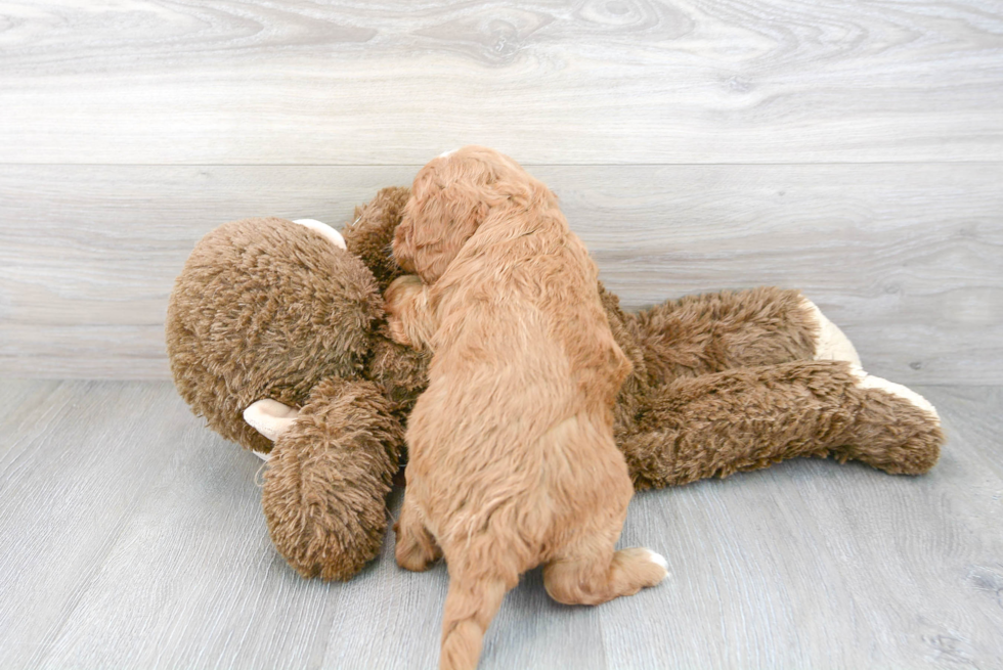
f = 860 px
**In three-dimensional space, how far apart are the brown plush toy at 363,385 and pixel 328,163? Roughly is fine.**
About 182 mm

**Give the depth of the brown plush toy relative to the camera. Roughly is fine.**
About 565 mm

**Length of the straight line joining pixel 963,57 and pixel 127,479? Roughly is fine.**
About 669 mm

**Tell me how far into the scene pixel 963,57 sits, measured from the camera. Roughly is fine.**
About 615 mm

